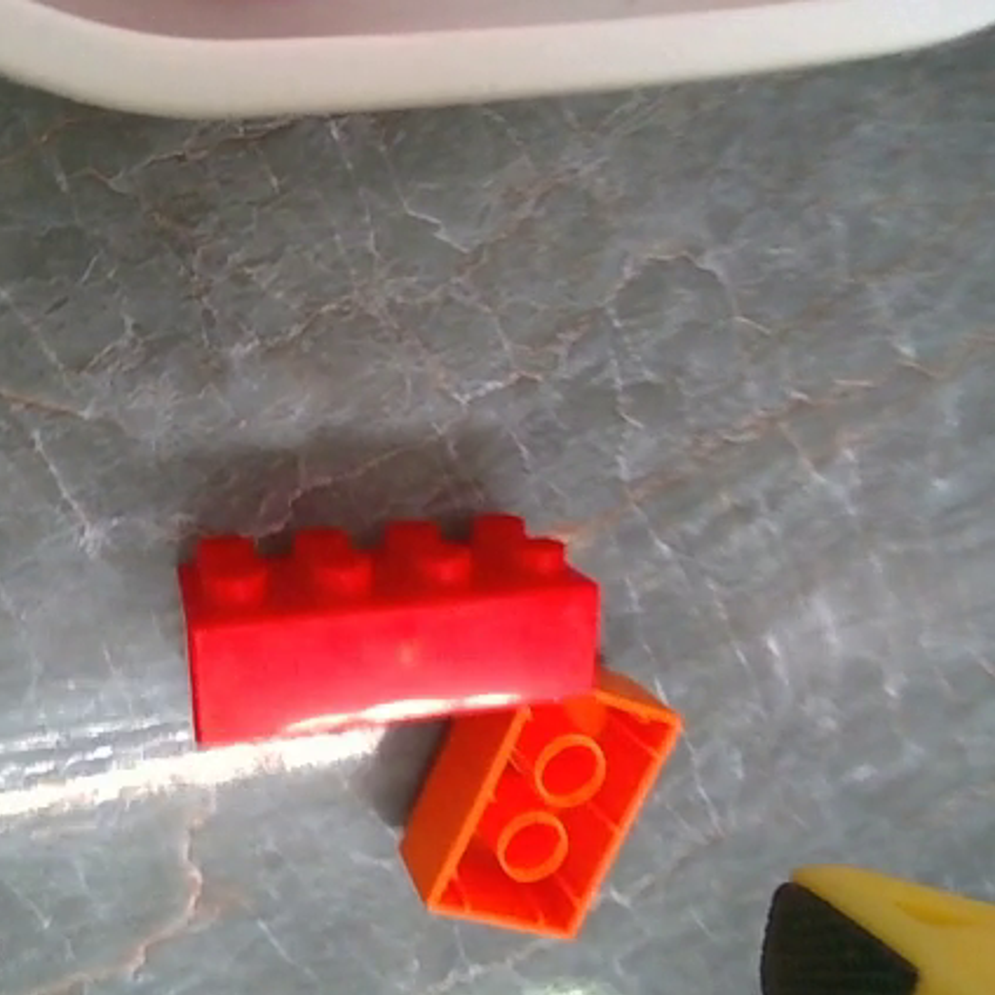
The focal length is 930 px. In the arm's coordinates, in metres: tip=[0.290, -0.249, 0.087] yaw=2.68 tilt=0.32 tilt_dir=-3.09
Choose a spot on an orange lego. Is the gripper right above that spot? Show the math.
Orange lego: at (545, 806)
Spot straight below the gripper: (291, 715)
Error right in the image ≈ 0.048 m
Error up in the image ≈ -0.031 m
Image right, in the arm's axes = (cos(yaw), sin(yaw)) = (cos(2.68), sin(2.68)) = (-0.895, 0.445)
Image up, in the arm's axes = (-sin(yaw), cos(yaw)) = (-0.445, -0.895)
Move = error right · image right + error up · image up = 0.048 · (-0.895, 0.445) + (-0.031) · (-0.445, -0.895) = (-0.029, 0.049) m
Goal = tip + move = (0.290, -0.249) + (-0.029, 0.049) = (0.261, -0.200) m
Length of the move = √((-0.029)² + 0.049²) = 0.057 m
Lined up (within 0.02 m)? 0.057 ≥ 0.02, so no
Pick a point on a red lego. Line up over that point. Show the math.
Red lego: at (388, 637)
Spot straight below the gripper: (291, 715)
Error right in the image ≈ 0.015 m
Error up in the image ≈ 0.010 m
Image right, in the arm's axes = (cos(yaw), sin(yaw)) = (cos(2.68), sin(2.68)) = (-0.895, 0.445)
Image up, in the arm's axes = (-sin(yaw), cos(yaw)) = (-0.445, -0.895)
Move = error right · image right + error up · image up = 0.015 · (-0.895, 0.445) + 0.010 · (-0.445, -0.895) = (-0.018, -0.002) m
Goal = tip + move = (0.290, -0.249) + (-0.018, -0.002) = (0.272, -0.251) m
Length of the move = √((-0.018)² + (-0.002)²) = 0.018 m
Lined up before moving (within 0.02 m)? 0.018 < 0.02, so yes
